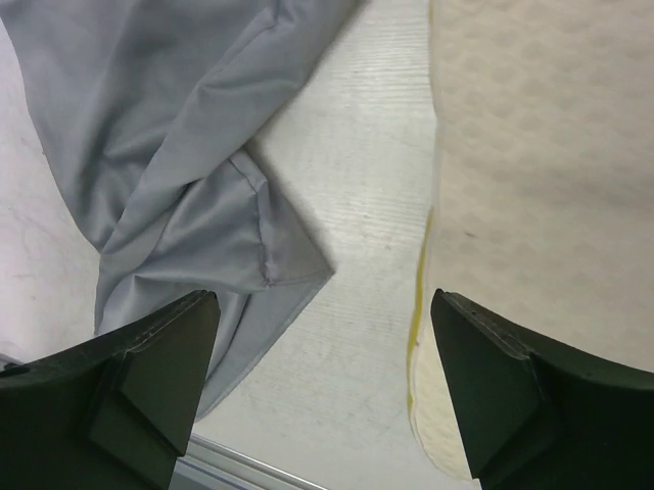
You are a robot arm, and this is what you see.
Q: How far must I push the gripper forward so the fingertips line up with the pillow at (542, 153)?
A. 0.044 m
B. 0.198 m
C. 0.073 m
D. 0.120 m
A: C. 0.073 m
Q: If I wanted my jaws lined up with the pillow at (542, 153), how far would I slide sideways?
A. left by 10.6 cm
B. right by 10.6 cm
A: B. right by 10.6 cm
